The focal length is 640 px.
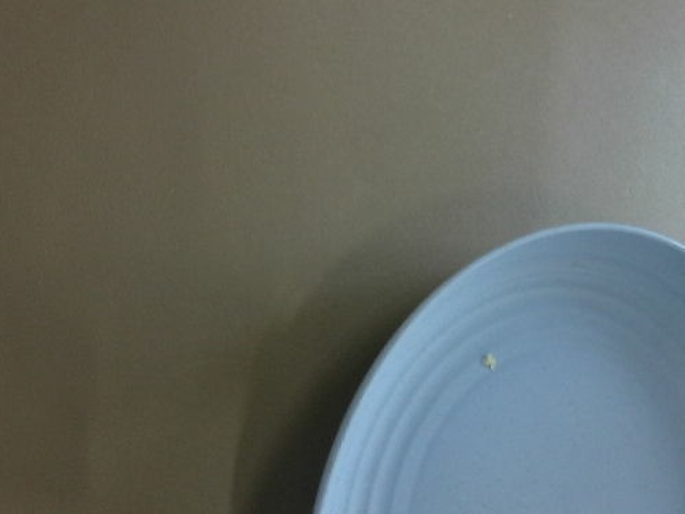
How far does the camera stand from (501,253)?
0.666 ft

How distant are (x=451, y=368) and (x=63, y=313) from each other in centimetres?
12.5

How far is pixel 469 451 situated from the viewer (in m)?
0.227

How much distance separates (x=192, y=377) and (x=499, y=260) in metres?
0.104

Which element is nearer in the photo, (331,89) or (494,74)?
(331,89)

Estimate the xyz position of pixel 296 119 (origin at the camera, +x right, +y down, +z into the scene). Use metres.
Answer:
(-0.016, -0.046, 0.213)

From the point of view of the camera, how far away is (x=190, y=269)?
196 mm

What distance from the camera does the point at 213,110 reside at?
20.2cm

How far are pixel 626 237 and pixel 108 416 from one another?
18.2cm

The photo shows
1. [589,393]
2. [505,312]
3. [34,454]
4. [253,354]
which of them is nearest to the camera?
[34,454]

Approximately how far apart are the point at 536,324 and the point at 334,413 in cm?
8.4

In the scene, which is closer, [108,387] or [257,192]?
[108,387]

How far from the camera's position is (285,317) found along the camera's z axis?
207mm

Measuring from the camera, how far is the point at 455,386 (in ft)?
0.734

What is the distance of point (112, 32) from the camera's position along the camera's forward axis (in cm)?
19.1

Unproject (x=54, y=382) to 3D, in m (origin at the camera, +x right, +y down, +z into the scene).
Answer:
(-0.080, 0.035, 0.179)

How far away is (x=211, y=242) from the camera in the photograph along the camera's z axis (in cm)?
19.9

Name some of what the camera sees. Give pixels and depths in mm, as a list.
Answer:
- plate (570, 447): 246 mm
